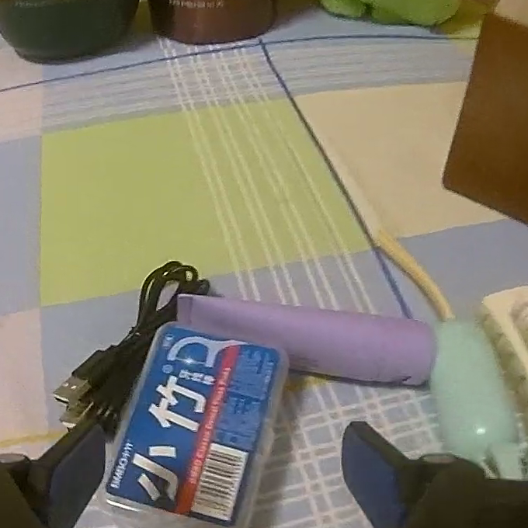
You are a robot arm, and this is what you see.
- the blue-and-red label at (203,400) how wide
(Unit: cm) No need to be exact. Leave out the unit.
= 5
